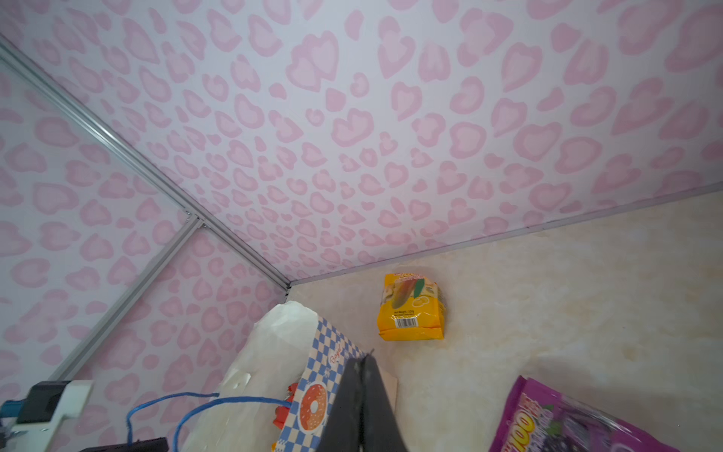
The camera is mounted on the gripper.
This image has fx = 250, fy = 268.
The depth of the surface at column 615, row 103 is 39.9 centimetres.
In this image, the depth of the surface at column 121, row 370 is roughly 61.4 centimetres.
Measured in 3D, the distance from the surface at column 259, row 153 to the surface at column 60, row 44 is 46.2 centimetres.
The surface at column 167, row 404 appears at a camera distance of 66.9 centimetres.
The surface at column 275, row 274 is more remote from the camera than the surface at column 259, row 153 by 36.3 centimetres.
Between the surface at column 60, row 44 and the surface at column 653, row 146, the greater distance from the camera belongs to the surface at column 60, row 44.
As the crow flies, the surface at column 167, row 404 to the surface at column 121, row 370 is 14.4 centimetres.
